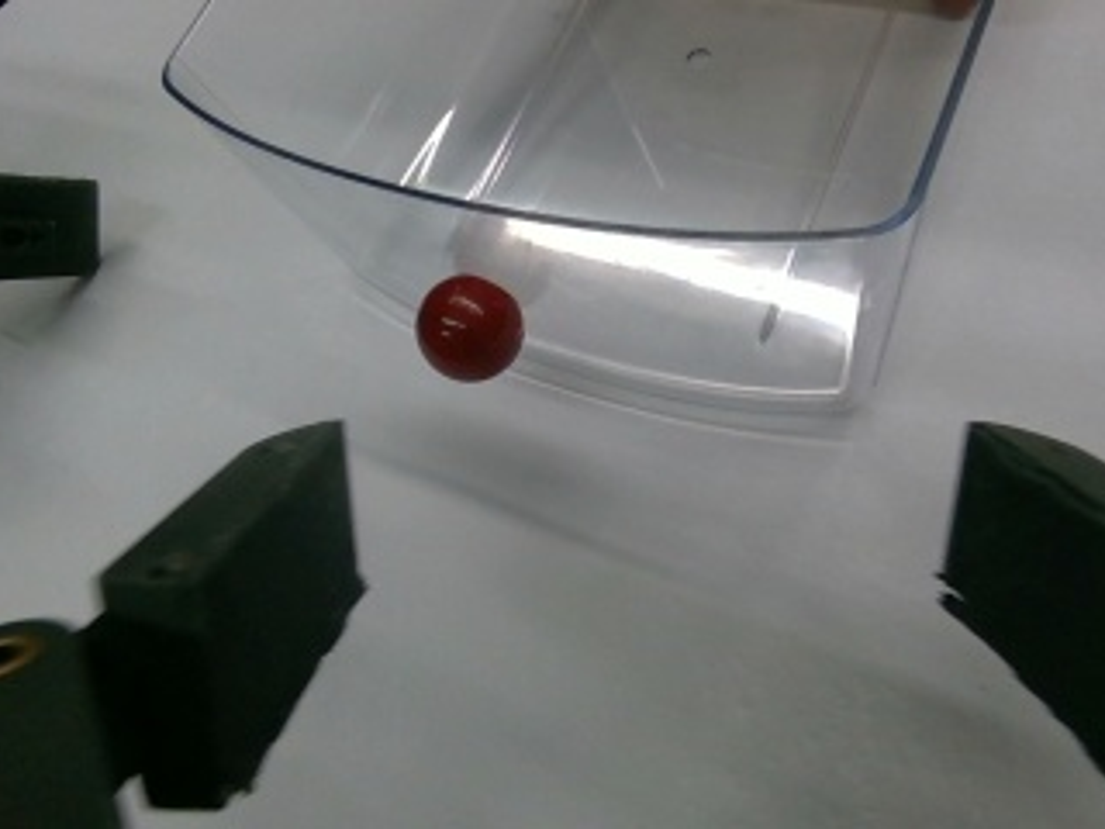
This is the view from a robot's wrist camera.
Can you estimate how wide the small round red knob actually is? About 1.7 centimeters.
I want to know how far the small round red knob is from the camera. Its depth is about 11.8 centimeters.
